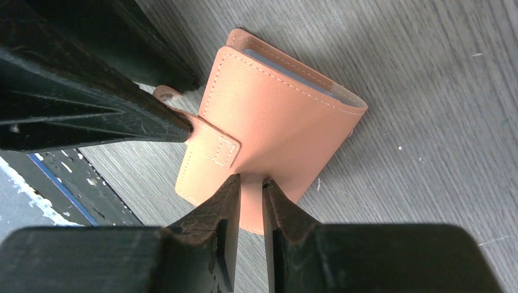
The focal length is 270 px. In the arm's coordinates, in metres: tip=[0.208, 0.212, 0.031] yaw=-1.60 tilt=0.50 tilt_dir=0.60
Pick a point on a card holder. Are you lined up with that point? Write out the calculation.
Card holder: at (275, 120)
Spot straight below the gripper: (250, 181)
Error right in the image ≈ 0.014 m
Error up in the image ≈ 0.040 m
Image right, in the arm's axes = (cos(yaw), sin(yaw)) = (cos(-1.60), sin(-1.60)) = (-0.029, -1.000)
Image up, in the arm's axes = (-sin(yaw), cos(yaw)) = (1.000, -0.029)
Move = error right × image right + error up × image up = 0.014 × (-0.029, -1.000) + 0.040 × (1.000, -0.029) = (0.040, -0.015) m
Goal = tip + move = (0.208, 0.212) + (0.040, -0.015) = (0.248, 0.197) m
Distance to move = √(0.040² + (-0.015)²) = 0.043 m
Lined up (within 0.02 m)? 0.043 ≥ 0.02, so no
